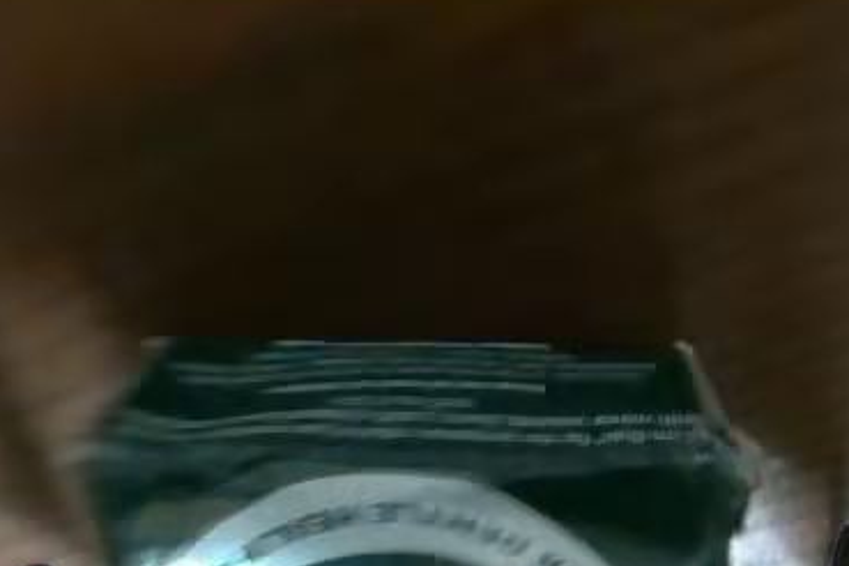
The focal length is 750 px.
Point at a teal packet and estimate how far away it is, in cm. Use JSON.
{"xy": [417, 521], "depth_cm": 7.0}
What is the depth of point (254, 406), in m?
0.07
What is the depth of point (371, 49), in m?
0.08
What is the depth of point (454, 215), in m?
0.08
